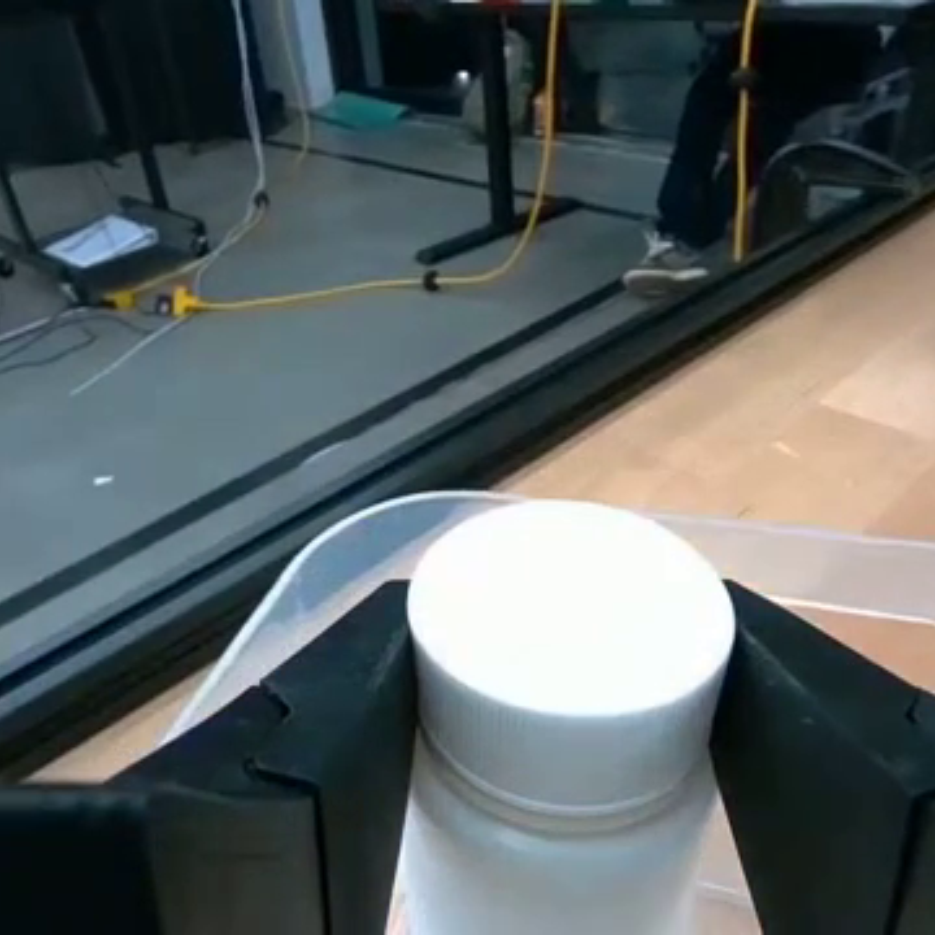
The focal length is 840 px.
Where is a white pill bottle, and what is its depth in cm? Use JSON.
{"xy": [570, 614], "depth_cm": 9.3}
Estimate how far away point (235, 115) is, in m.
4.026
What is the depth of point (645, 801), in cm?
8.9
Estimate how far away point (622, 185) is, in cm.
330.8
